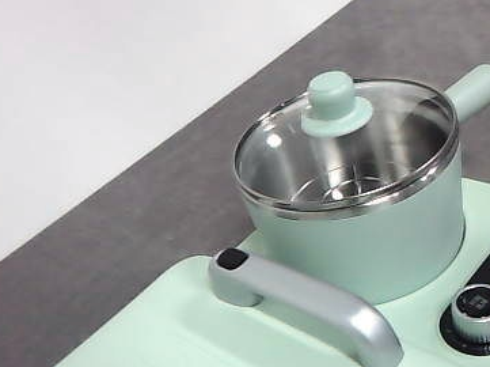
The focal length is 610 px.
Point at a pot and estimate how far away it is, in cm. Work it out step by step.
Location: (383, 163)
Opposite edges: (246, 131), (460, 192)
Size in pixels = sqrt((460 - 246)**2 + (192 - 131)**2) = 223 px
Real size ~ 16.7 cm
Depth = focal length * real size / size in pixels = 610 * 16.7 / 223 = 45.7 cm
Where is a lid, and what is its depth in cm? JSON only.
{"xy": [299, 165], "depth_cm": 49.0}
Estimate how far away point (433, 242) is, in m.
0.412
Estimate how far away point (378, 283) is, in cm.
41.4
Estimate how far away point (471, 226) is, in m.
0.458
